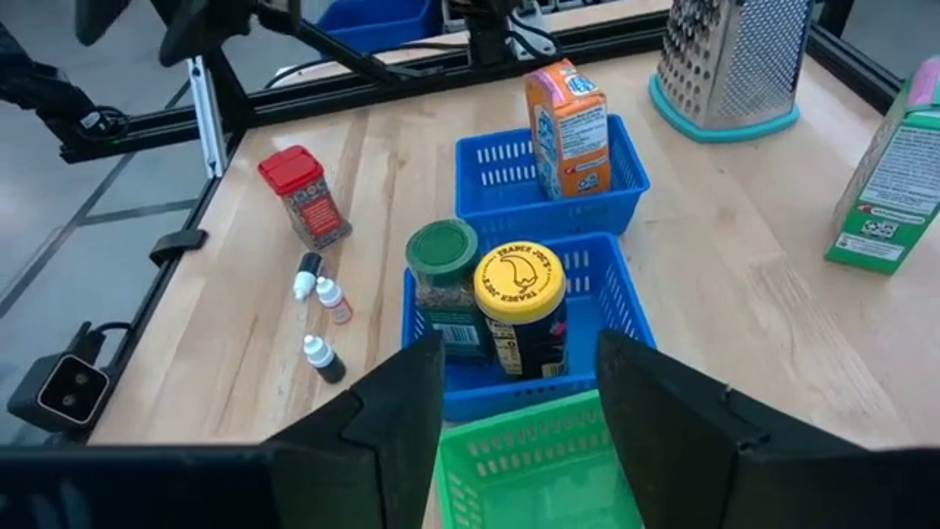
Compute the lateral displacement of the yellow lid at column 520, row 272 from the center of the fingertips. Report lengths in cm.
1.4 centimetres right
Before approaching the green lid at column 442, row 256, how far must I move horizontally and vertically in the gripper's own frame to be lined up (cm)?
2.9 centimetres left, 3.4 centimetres down
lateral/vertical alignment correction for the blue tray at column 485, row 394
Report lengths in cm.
0.4 centimetres left, 10.6 centimetres down
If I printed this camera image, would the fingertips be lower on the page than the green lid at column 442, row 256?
yes
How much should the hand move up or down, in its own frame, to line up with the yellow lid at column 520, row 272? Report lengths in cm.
3.6 centimetres down
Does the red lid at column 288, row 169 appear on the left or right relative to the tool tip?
left
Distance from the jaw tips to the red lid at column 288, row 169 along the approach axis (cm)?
33.0 centimetres
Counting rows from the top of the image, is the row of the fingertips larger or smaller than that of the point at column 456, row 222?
larger
